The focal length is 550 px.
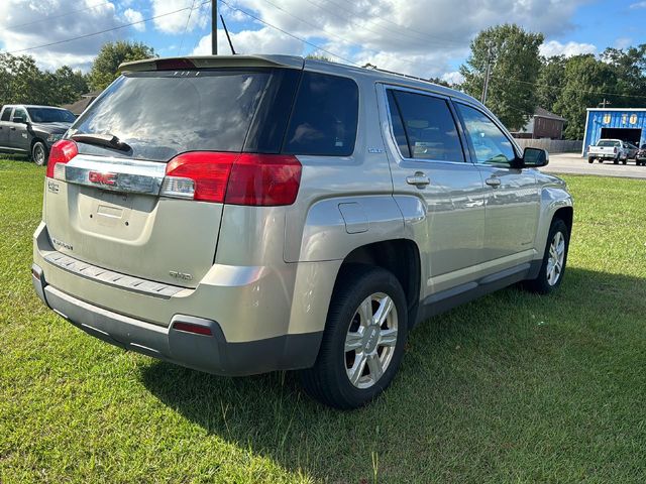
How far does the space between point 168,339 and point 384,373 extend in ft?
4.37

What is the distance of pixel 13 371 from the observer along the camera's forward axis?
3.39 metres

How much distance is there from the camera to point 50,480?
2.46 m

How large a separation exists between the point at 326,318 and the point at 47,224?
5.84 feet

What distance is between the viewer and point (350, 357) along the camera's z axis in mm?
3164

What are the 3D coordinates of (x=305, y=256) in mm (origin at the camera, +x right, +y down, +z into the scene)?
(-83, 69, 2598)

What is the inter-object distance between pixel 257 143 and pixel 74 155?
120cm

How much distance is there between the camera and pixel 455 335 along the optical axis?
4.32 meters

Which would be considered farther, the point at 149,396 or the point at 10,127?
the point at 10,127

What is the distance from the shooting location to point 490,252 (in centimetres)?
430

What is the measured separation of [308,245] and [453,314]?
101 inches

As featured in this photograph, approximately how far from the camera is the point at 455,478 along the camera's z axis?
8.48 ft

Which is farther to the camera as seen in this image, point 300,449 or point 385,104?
point 385,104

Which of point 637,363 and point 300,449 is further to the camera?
point 637,363

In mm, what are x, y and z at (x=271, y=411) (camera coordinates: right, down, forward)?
(-288, 944, 3076)

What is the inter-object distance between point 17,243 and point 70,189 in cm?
403

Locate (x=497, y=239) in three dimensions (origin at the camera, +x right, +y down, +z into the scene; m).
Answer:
(1.37, -0.02, 4.37)

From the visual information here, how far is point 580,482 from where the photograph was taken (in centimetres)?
259

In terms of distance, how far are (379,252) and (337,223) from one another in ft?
2.35

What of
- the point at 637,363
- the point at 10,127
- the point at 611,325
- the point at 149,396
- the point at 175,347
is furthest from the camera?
the point at 10,127

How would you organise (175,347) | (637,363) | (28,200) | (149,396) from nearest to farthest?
(175,347) → (149,396) → (637,363) → (28,200)

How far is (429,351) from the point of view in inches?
157

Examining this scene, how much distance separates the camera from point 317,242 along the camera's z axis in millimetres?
2635
